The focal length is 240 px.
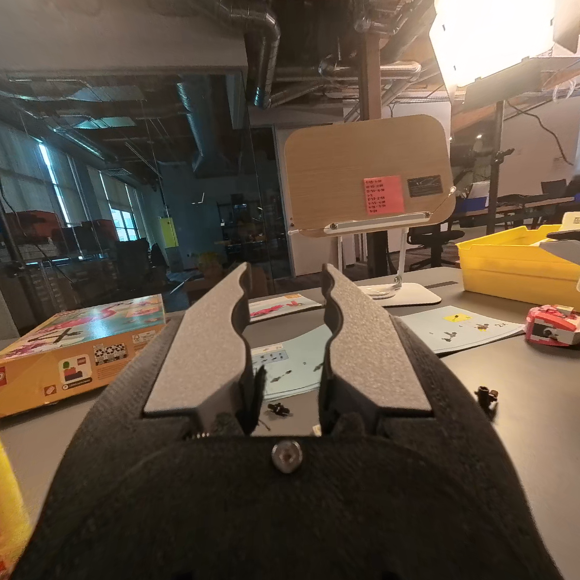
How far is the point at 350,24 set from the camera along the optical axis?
2553 millimetres

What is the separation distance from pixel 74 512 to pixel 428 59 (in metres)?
4.627

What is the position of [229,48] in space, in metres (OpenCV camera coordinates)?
(-0.573, -2.288, 2.303)

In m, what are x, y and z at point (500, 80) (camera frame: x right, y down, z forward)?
(0.599, -0.597, 0.693)

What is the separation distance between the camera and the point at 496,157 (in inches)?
29.49

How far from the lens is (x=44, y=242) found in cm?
298.6

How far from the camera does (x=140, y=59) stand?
219.1cm

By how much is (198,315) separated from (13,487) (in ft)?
0.261

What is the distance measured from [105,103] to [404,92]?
4.619 meters

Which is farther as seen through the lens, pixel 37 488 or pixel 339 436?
pixel 37 488

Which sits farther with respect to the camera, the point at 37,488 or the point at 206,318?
the point at 37,488

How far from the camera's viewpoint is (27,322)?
2749 millimetres

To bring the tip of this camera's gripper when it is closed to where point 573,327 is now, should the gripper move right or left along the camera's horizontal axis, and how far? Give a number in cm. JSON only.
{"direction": "right", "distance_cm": 32.3}

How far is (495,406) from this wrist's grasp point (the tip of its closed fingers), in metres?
0.225

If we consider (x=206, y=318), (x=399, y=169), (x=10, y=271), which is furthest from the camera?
(x=10, y=271)

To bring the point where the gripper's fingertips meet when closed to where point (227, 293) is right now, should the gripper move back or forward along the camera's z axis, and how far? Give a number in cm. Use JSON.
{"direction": "back", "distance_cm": 4.6}

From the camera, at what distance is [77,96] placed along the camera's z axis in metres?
2.869

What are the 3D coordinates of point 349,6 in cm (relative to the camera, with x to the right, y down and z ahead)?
(56.9, -273.6, 234.6)

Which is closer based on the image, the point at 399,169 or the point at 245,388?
the point at 245,388

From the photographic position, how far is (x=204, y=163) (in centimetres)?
481.9

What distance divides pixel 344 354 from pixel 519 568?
49 mm

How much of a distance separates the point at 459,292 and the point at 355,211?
27.8cm

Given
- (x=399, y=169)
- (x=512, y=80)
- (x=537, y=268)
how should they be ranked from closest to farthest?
(x=537, y=268)
(x=399, y=169)
(x=512, y=80)

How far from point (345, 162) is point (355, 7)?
2971mm

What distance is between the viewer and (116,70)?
219.2 cm

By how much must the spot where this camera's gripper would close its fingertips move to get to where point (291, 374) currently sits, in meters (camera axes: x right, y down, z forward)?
(0.002, 0.118, 0.144)

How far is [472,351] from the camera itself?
299 mm
